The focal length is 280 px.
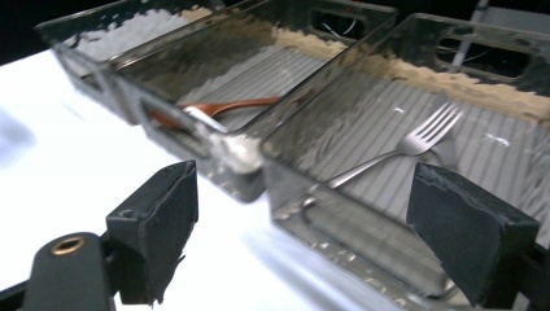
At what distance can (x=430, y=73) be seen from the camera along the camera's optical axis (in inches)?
12.44

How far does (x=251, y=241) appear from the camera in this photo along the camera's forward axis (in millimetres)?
204

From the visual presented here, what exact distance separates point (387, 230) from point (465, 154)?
17.5cm

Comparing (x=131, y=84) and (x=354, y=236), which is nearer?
(x=354, y=236)

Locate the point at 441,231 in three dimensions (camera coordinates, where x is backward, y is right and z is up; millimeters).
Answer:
(-80, 48, -22)

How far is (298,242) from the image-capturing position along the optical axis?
20.1 cm

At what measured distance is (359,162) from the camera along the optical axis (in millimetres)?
251

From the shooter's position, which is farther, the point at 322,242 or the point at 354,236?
the point at 322,242

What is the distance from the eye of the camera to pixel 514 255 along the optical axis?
0.061 metres

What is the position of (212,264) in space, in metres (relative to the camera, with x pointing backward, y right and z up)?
(-0.194, -0.043, -0.076)

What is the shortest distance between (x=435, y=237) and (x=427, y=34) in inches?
11.31

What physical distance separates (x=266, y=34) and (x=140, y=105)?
0.213 metres

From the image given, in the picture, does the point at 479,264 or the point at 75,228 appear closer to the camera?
the point at 479,264

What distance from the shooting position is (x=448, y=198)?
0.077 metres

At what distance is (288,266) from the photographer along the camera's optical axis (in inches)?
7.48

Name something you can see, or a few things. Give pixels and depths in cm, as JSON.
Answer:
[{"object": "fork", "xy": [415, 141], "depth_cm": 26.4}]

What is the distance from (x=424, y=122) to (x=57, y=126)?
399 mm

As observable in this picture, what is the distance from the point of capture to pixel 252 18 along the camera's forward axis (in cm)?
35.3
